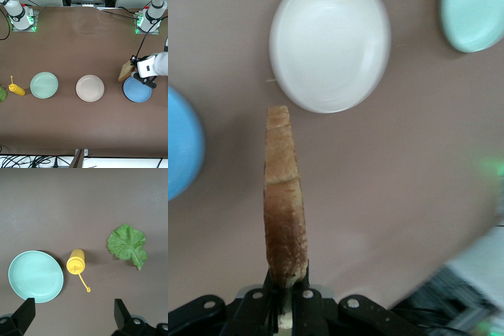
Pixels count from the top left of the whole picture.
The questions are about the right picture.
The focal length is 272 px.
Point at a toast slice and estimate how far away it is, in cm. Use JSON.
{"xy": [284, 203], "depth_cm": 11.2}
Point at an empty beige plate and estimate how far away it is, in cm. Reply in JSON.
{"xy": [329, 53], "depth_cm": 44.1}
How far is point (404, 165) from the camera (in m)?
0.628
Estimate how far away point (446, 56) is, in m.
0.554
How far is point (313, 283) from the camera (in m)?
0.655
